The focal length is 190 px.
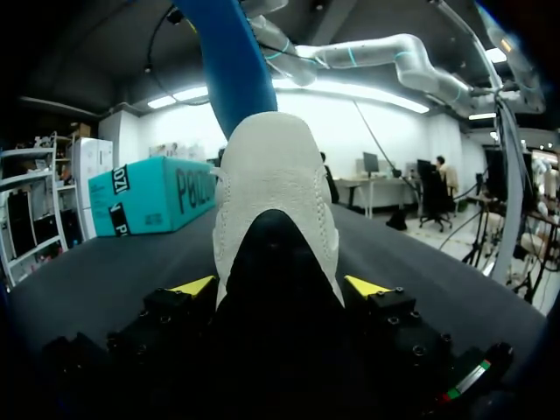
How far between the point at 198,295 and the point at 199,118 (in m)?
3.71

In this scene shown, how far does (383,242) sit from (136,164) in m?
0.47

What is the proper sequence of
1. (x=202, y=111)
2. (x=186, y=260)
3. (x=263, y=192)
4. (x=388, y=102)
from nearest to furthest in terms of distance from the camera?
1. (x=263, y=192)
2. (x=186, y=260)
3. (x=202, y=111)
4. (x=388, y=102)

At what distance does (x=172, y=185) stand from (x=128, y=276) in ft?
0.77

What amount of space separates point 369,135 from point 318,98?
1303mm

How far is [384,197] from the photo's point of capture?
3540 millimetres

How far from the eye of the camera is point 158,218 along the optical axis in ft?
1.05

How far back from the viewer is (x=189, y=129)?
293.2 cm

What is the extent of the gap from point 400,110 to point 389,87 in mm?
1003

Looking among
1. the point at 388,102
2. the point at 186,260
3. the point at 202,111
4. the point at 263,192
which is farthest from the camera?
the point at 388,102

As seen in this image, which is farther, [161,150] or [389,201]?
[389,201]

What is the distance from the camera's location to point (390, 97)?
108.37 inches

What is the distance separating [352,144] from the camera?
10.801ft

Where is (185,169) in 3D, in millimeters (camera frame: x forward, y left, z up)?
(409, 236, 113)

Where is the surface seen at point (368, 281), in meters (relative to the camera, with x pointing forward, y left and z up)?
(0.141, -0.077, -0.058)

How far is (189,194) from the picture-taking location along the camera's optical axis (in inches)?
16.74

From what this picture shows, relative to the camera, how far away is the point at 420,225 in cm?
240.3

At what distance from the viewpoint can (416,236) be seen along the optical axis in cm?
205.1

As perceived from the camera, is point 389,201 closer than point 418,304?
No

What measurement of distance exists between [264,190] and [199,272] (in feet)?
0.46

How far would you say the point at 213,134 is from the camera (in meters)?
3.00

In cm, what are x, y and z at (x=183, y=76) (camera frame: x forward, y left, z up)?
(218.4, 167.7, 238.0)

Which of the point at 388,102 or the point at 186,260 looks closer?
the point at 186,260
